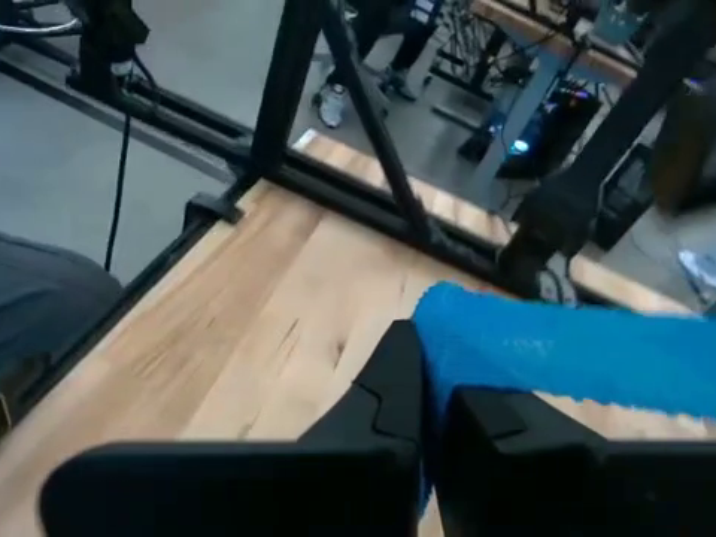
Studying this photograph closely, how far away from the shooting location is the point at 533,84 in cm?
197.1

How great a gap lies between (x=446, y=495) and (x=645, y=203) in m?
2.627

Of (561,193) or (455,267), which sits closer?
(561,193)

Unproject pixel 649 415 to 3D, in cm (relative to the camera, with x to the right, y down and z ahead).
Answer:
(34.5, 17.3, 56.1)

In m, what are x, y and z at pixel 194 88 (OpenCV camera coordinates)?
(-0.747, -0.824, 2.223)

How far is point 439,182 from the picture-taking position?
7.554ft

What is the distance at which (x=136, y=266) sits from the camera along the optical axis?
472 millimetres

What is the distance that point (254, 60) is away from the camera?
267.4cm

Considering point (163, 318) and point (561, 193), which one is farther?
point (561, 193)

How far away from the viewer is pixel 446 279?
2.027 feet

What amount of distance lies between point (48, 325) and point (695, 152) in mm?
454

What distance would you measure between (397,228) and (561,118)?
2.306 m

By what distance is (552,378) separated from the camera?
0.073 m

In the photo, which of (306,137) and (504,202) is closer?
(306,137)

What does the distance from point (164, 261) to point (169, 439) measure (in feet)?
0.613

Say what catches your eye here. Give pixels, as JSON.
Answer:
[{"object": "band", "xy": [637, 370]}]

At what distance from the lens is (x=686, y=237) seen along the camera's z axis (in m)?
2.953

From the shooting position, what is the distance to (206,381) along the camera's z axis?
40.3cm
